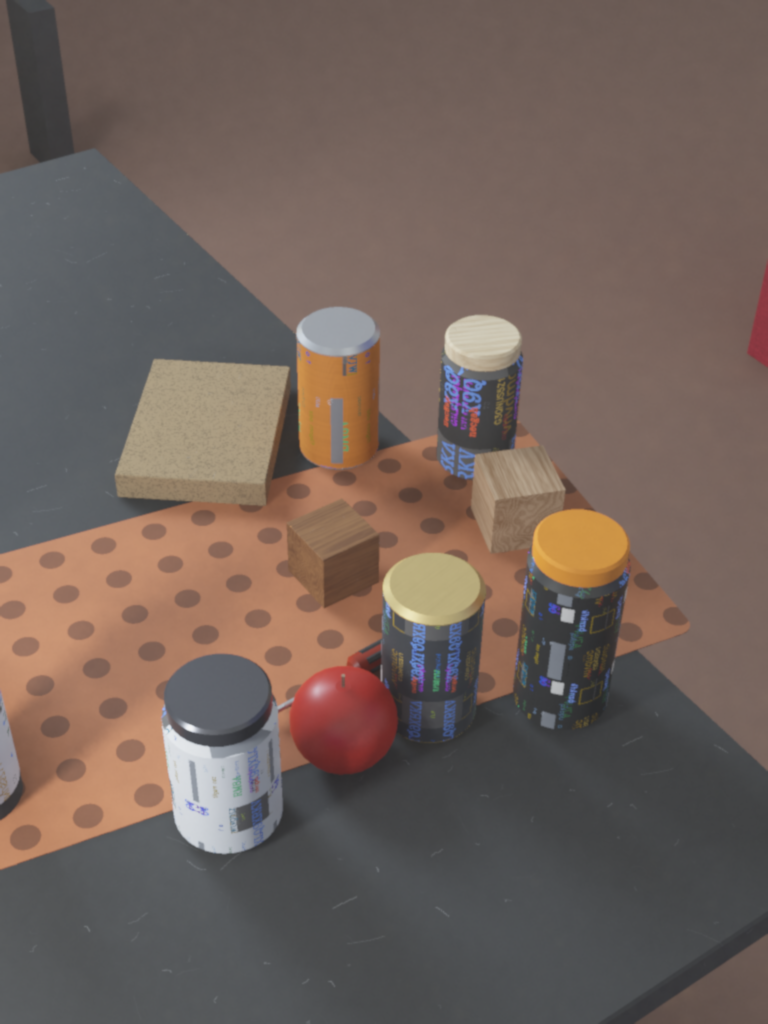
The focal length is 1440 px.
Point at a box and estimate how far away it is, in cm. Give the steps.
Position in the image: (205, 433)
Endpoints: (131, 427), (280, 436)
Apparent size = sqrt((280 - 131)^2 + (436 - 427)^2) = 149 px
Actual size: about 12.4 cm
Distance from the camera = focal length * actual size / apparent size = 1440 * 12.4 / 149 = 119.8 cm
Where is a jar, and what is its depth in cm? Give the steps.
Position in the image: (478, 391)
Endpoints: (477, 453), (484, 316)
Apparent size = sqrt((484 - 477)^2 + (453 - 316)^2) = 137 px
Actual size: about 11.0 cm
Distance from the camera = focal length * actual size / apparent size = 1440 * 11.0 / 137 = 115.6 cm
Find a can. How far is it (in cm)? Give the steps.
Position in the image: (338, 387)
Endpoints: (338, 307), (338, 469)
Apparent size = 469 - 307 = 162 px
Actual size: about 13.3 cm
Distance from the camera = focal length * actual size / apparent size = 1440 * 13.3 / 162 = 118.2 cm
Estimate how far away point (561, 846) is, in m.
0.917
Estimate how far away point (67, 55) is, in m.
3.657
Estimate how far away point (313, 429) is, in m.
1.169
